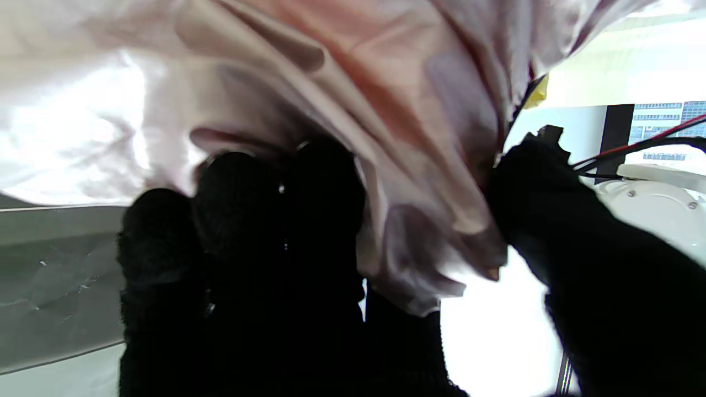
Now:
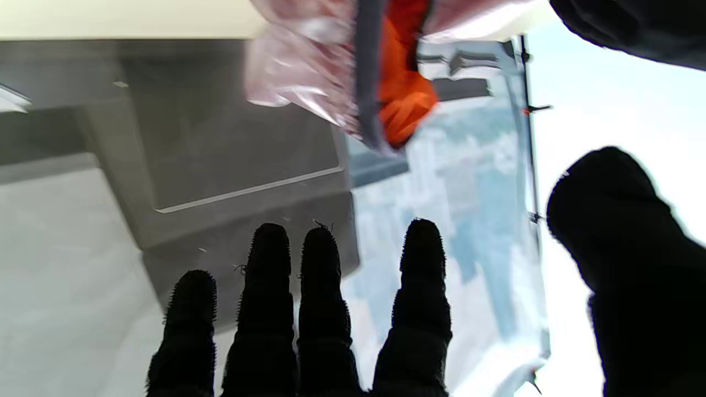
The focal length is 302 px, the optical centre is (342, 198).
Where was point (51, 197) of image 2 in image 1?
out of view
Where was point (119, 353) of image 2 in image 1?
out of view
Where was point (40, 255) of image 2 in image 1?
out of view
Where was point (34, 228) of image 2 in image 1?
out of view
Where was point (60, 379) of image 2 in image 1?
out of view
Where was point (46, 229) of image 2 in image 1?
out of view
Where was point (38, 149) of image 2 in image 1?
out of view
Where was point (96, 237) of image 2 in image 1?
out of view
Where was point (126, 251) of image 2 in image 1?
out of view
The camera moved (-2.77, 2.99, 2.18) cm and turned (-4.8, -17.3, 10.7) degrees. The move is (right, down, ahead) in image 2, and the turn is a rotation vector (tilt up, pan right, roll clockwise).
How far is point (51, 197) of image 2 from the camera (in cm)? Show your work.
Same point in image 1: out of view, so can't triangulate
Estimated depth ~ 36.8 cm
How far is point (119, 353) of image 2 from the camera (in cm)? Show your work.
Same point in image 1: out of view, so can't triangulate
Estimated depth ~ 41.2 cm
